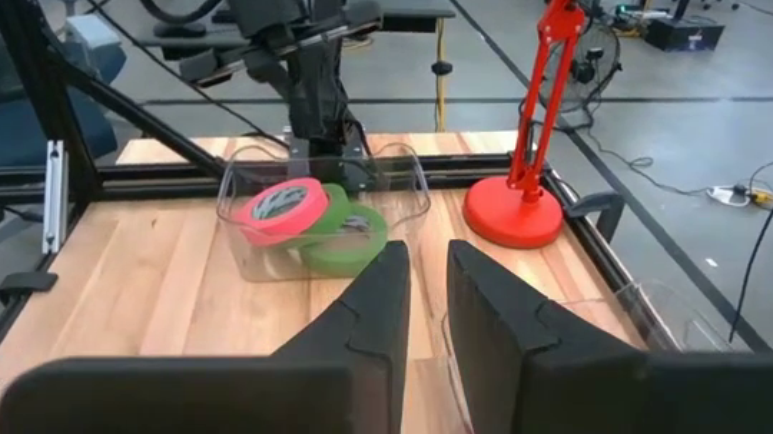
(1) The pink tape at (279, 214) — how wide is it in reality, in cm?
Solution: Looks like 11.5 cm.
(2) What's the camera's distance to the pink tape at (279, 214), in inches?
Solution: It's 23.2 in away.
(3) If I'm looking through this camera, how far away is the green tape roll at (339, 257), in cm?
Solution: Close to 58.1 cm.
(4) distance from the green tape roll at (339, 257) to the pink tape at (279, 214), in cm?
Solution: 9.4 cm
